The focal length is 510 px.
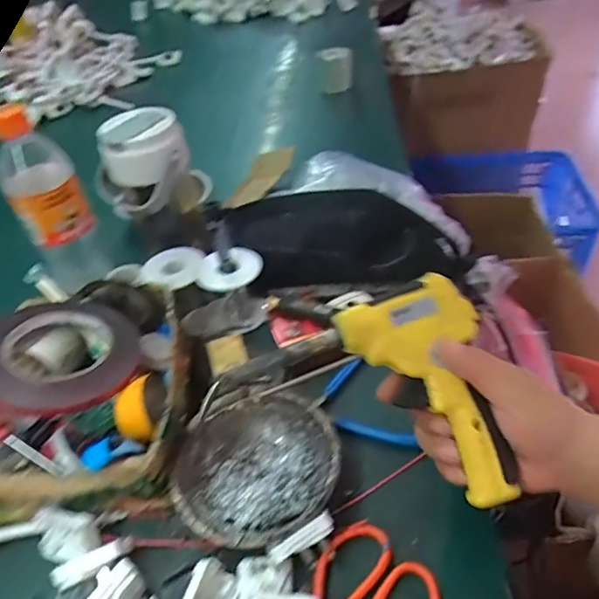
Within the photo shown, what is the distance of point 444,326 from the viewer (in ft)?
1.10

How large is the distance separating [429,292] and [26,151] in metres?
0.37

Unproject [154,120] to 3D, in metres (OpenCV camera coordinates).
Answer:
(-0.145, -0.181, 0.513)

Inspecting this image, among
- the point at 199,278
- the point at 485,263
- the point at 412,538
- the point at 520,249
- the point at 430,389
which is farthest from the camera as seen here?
the point at 520,249

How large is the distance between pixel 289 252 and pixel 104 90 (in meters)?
0.70

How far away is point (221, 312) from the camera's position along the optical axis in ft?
1.81

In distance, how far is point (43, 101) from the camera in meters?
0.99

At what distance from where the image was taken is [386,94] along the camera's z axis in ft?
3.12

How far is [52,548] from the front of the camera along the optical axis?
1.276ft

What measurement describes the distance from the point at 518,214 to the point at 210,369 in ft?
3.12

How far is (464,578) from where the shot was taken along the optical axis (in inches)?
14.14

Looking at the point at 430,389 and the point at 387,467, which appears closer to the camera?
the point at 430,389

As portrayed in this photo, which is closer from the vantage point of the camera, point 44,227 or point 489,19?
point 44,227

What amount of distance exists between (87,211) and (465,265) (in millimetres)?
391

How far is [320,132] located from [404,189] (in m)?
0.47

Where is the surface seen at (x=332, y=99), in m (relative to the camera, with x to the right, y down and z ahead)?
(0.065, -0.397, 1.015)

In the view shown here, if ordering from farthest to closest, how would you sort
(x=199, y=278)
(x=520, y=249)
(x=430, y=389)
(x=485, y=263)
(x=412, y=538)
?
(x=520, y=249) > (x=485, y=263) > (x=199, y=278) > (x=412, y=538) > (x=430, y=389)

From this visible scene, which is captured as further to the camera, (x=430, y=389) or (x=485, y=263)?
(x=485, y=263)

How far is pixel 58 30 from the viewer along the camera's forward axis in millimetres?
1059

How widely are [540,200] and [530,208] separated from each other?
0.54 metres

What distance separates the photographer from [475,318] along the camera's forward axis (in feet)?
1.14

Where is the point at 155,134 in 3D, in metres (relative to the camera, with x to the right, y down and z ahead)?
(-0.142, -0.163, 0.502)

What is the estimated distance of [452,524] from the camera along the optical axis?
0.38 meters
